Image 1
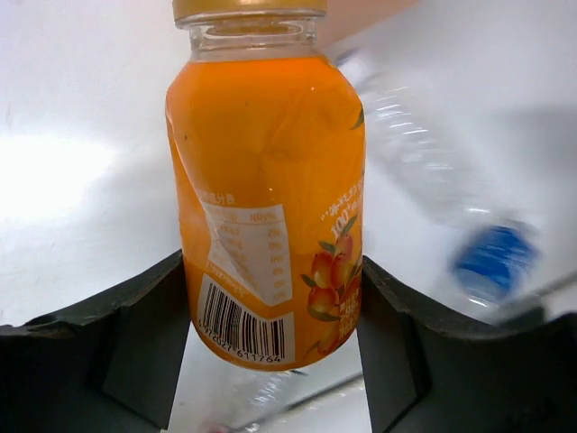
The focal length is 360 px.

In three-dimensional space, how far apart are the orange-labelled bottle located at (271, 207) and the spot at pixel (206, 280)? That's roughly 1.3 inches.
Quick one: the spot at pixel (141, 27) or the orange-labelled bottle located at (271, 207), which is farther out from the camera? Probably the spot at pixel (141, 27).
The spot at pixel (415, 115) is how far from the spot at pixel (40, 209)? I'd say 14.2 inches.
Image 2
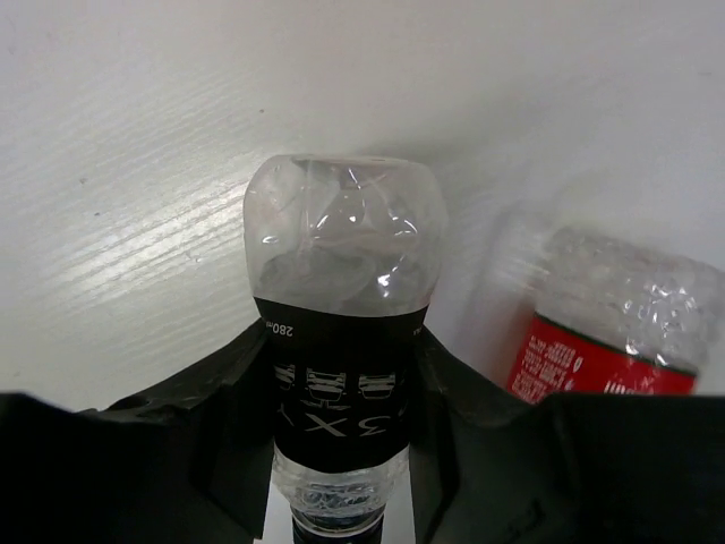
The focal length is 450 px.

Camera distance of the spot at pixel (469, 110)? Depth: 7.5 inches.
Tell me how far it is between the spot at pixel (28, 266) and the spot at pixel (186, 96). About 3.8 inches.
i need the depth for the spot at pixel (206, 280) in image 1 It's about 4.1 inches away.
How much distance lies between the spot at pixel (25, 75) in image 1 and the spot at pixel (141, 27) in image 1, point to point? Estimated: 3.4 inches.
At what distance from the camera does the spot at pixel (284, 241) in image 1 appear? Maybe 3.6 inches.
